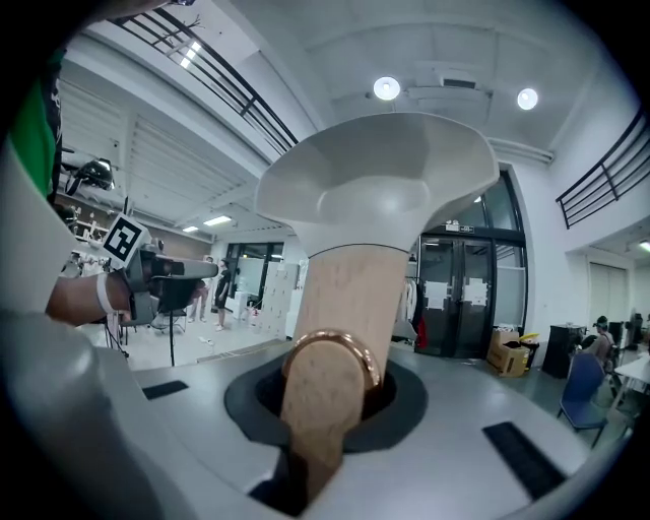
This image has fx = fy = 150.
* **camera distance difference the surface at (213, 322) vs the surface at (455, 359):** 1.02 metres
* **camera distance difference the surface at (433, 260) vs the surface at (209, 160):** 1.36 metres
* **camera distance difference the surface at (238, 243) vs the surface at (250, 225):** 0.99 metres
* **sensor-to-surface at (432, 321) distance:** 2.88 metres
